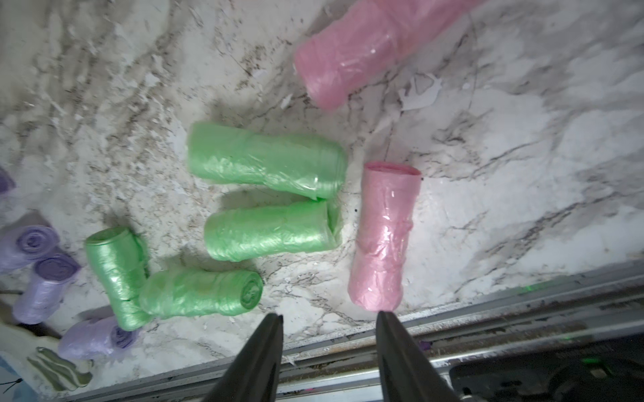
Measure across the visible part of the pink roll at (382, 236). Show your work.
Physical size ≈ 3.4 cm
Opposite edges: (357, 232), (407, 241)
Size in pixels = √((407 - 357)² + (241 - 232)²) = 51 px
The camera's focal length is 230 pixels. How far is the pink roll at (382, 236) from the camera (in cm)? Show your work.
Distance from the camera = focal length · physical size / size in pixels = 230 · 3.4 / 51 = 15.3 cm
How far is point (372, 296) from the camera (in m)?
0.165
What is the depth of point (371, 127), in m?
0.156
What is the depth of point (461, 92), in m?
0.139
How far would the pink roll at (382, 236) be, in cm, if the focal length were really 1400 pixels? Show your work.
Distance from the camera = focal length · physical size / size in pixels = 1400 · 3.4 / 51 = 93.3 cm
